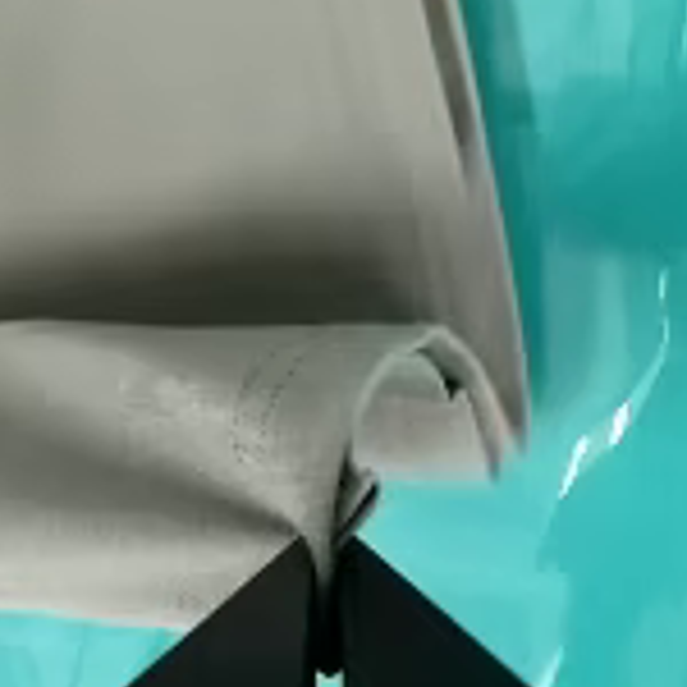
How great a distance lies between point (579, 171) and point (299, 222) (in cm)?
5.5

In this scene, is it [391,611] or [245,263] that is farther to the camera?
[245,263]

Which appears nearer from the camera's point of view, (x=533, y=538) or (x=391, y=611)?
(x=391, y=611)

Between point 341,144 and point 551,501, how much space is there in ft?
0.31

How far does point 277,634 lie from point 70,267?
0.418ft

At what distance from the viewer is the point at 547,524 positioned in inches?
9.52

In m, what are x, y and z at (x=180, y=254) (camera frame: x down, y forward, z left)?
(-0.019, 0.223, 0.035)

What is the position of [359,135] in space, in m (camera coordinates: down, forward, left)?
(-0.040, 0.205, -0.003)

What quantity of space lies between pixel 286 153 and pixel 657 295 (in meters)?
0.08

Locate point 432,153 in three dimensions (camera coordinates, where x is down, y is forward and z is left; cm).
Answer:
(-3.6, 20.4, -1.7)

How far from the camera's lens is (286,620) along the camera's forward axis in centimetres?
13.0

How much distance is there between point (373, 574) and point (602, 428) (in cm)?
9.5

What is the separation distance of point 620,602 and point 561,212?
4.24 inches

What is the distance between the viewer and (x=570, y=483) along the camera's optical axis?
9.26 inches

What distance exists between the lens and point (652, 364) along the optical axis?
0.22 metres

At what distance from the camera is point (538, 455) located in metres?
0.23

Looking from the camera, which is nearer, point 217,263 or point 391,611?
point 391,611

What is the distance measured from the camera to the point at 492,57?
202 mm

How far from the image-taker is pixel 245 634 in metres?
0.12

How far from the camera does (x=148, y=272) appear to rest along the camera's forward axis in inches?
8.90

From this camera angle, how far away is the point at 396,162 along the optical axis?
20.6 cm
